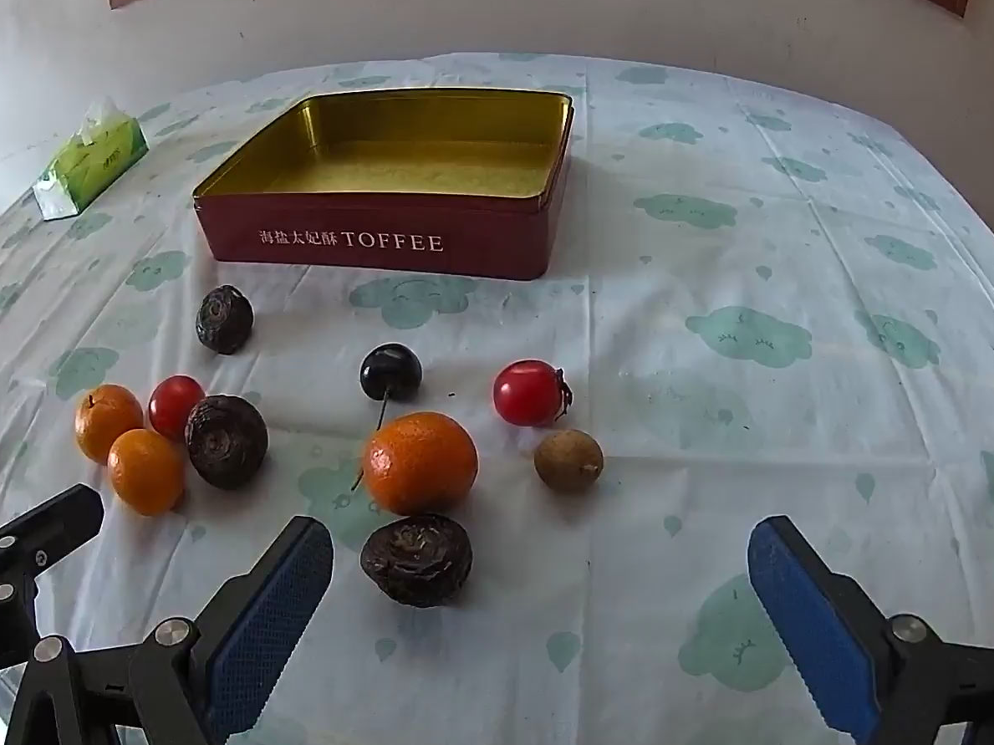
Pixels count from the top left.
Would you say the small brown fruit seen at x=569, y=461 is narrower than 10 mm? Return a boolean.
False
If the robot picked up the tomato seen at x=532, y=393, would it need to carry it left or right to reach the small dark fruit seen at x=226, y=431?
left
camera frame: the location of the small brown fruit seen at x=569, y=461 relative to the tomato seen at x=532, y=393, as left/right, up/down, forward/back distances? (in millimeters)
14 to the right, 25 down, 18 back
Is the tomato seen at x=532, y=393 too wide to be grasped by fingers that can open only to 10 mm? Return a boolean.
True
